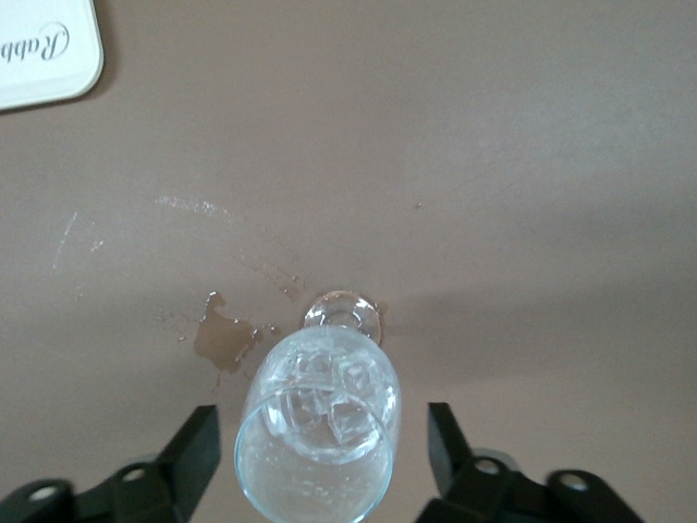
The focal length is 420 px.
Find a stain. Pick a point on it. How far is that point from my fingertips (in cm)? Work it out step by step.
Where the fingertips would meet: at (323, 416), depth ≈ 16.4 cm
Stain: at (223, 342), depth ≈ 36.5 cm
Forward = object depth − fingertip depth = 36.5 − 16.4 = 20.1 cm
Right of the fingertips ≈ -10.0 cm
Down from the fingertips ≈ 0.9 cm
Total distance = √(forward² + right² + down²) = √(20.1² + (-10.0)² + 0.9²) = 22.5 cm
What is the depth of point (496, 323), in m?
0.354
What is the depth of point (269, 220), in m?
0.352
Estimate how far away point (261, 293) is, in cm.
35.9
